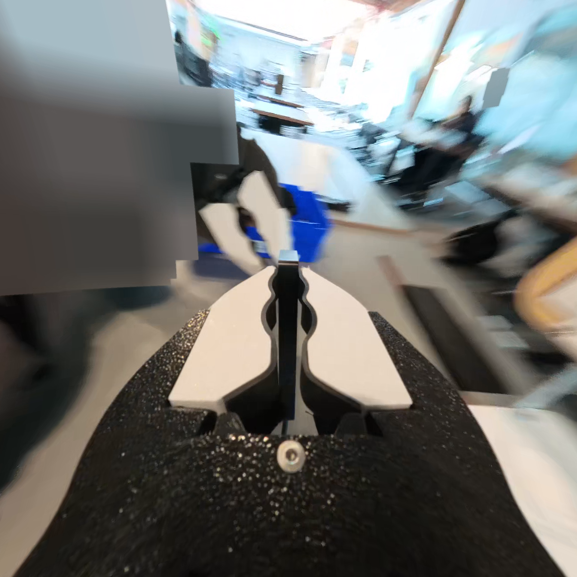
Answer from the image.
**Question:** Point (530, 377) and point (245, 107): which one is nearer to the camera?
**Answer:** point (530, 377)

**Question:** Find the depth of point (0, 339). Report lengths in centimeters.
**Answer:** 27

**Question:** Tell me: point (426, 460) or point (289, 92), which is nearer the camera?
**Answer:** point (426, 460)

